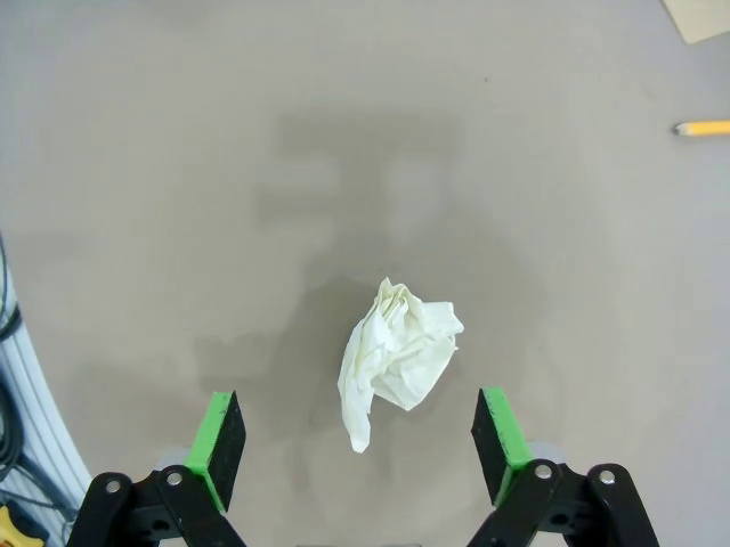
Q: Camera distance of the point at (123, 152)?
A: Roughly 16.9 cm from the viewpoint.
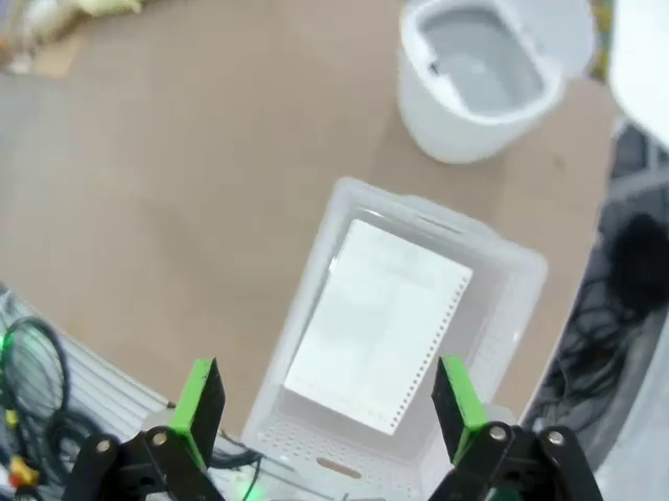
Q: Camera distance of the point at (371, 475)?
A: Roughly 37.2 cm from the viewpoint.
